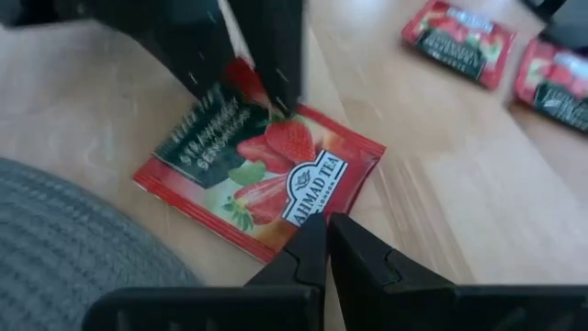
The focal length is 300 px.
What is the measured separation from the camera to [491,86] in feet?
0.553

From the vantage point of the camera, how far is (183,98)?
14.0cm

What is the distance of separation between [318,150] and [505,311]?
0.095 meters

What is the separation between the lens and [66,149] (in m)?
0.118

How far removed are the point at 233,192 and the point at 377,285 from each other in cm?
7.2

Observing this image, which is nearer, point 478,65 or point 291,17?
point 291,17

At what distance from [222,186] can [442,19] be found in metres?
0.174

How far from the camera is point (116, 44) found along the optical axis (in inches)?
5.94

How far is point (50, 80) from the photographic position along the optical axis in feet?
0.443

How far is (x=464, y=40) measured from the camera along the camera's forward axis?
7.15 inches

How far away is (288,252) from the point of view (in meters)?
0.074

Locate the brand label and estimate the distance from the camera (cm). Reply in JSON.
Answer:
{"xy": [316, 185], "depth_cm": 11.8}

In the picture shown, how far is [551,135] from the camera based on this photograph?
15.6cm

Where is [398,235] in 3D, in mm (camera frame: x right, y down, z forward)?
(39, 25, 113)

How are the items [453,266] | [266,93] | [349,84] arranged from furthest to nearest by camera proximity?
1. [349,84]
2. [266,93]
3. [453,266]

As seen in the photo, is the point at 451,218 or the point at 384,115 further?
the point at 384,115

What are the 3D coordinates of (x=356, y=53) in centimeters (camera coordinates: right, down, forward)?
(3.5, -6.7, 17.2)
